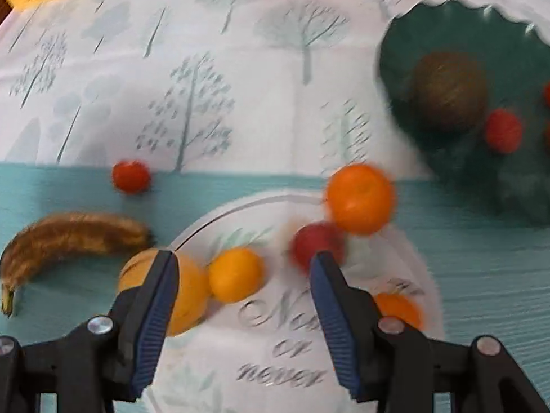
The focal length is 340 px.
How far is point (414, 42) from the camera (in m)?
0.27
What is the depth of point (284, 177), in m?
0.25
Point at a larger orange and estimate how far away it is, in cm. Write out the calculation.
Location: (360, 197)
Endpoints: (360, 163), (360, 235)
Apparent size = 235 - 163 = 72 px
Physical size ≈ 4.4 cm
Distance from the camera = focal length × physical size / apparent size = 340 × 4.4 / 72 = 20.8 cm
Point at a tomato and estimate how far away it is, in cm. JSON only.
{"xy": [131, 176], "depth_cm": 24.5}
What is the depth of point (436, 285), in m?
0.19
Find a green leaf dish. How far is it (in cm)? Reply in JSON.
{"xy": [538, 186], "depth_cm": 19.5}
